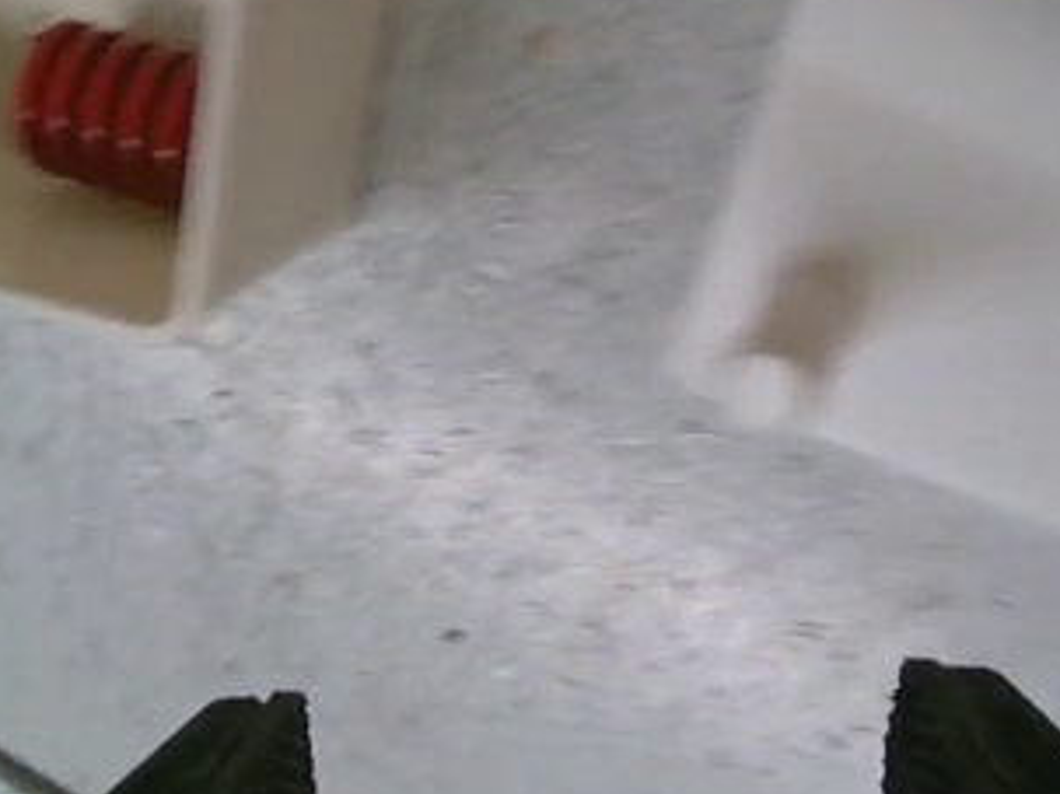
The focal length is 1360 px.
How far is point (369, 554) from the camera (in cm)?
27.2
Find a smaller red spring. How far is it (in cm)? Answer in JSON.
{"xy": [103, 99], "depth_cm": 23.8}
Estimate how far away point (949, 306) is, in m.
0.223
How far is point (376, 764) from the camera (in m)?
0.278
